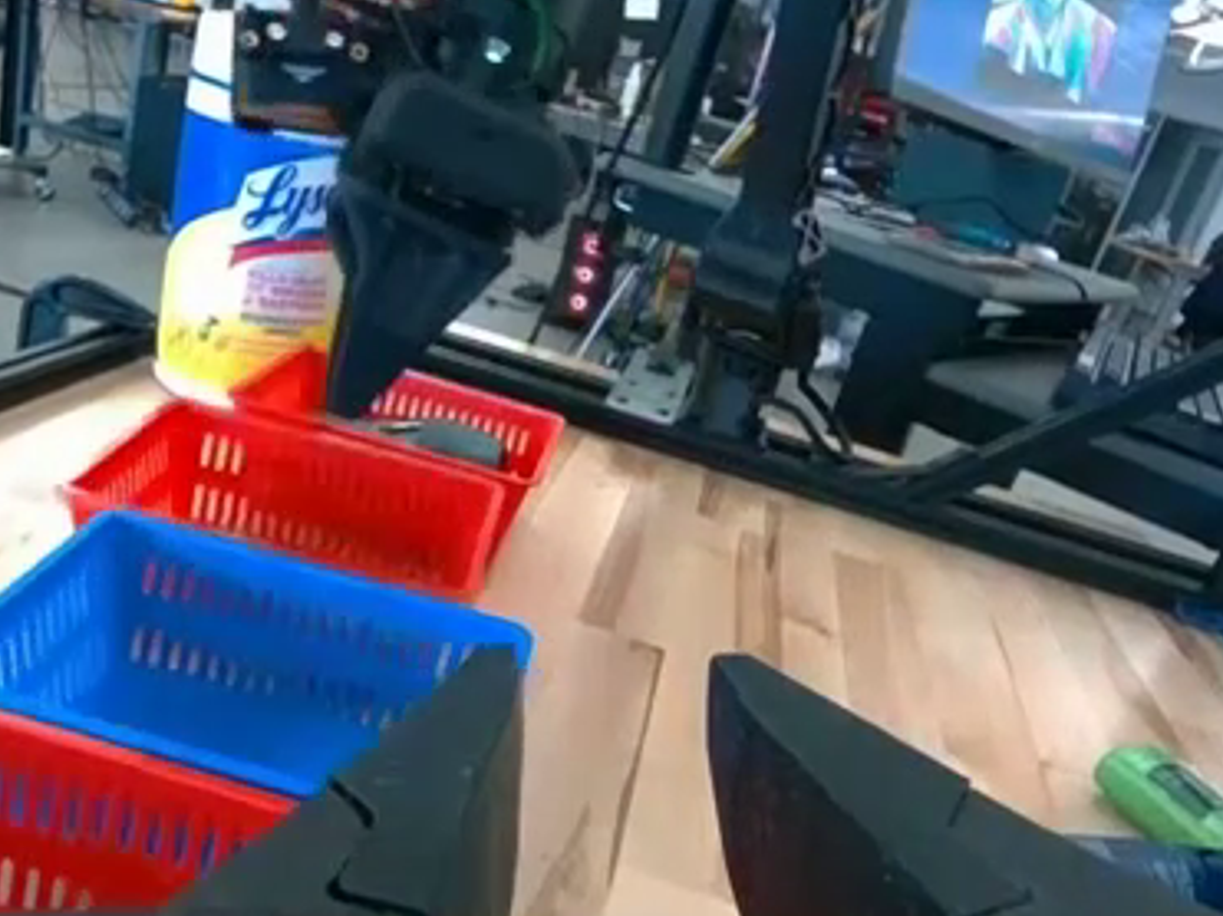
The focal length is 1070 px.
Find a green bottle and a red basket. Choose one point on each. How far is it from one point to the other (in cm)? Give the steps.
Green bottle: at (1165, 799), depth ≈ 45.6 cm
Red basket: at (295, 486), depth ≈ 46.2 cm
Offset across the image ≈ 39.9 cm
Depth offset = 46.2 - 45.6 = 0.6 cm
Total distance = √(offset across the image² + depth offset²) = √(39.9² + 0.6²) = 39.9 cm
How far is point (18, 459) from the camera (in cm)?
48.1
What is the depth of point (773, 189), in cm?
67.8
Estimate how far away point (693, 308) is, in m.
0.740
